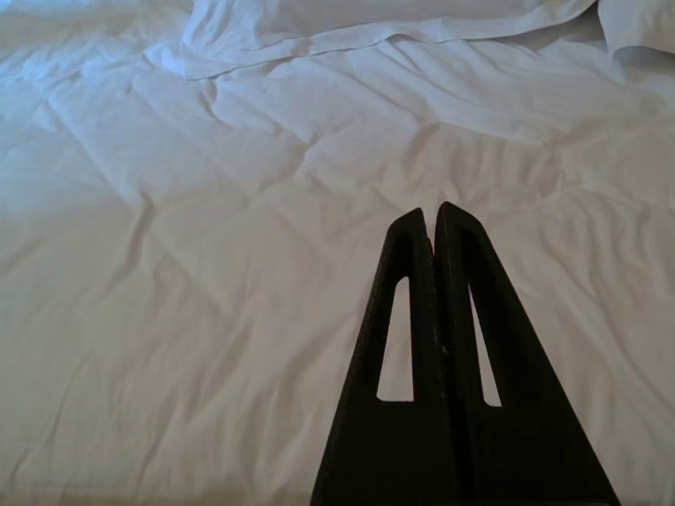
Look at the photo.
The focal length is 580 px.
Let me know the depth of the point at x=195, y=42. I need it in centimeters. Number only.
88.8
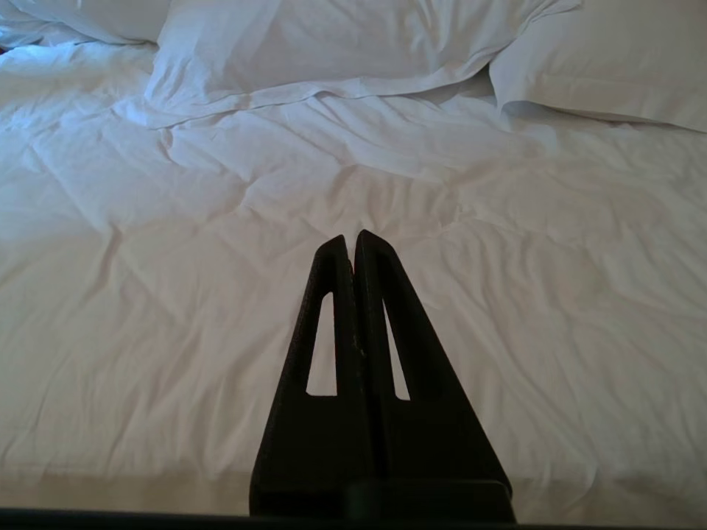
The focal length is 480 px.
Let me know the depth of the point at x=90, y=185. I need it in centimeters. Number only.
66.0
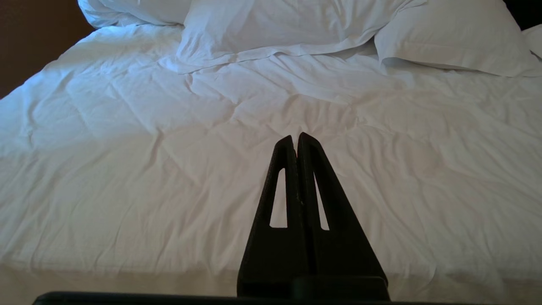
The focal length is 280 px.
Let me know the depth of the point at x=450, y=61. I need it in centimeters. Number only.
76.6
